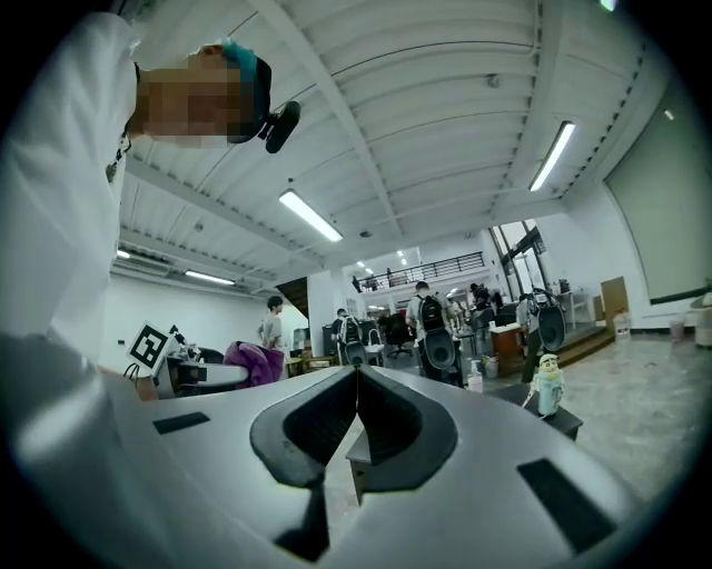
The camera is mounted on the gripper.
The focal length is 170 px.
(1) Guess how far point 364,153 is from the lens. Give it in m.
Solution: 1.36
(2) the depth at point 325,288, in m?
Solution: 3.96
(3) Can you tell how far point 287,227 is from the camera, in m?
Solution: 2.58
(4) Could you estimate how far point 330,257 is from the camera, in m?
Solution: 3.87
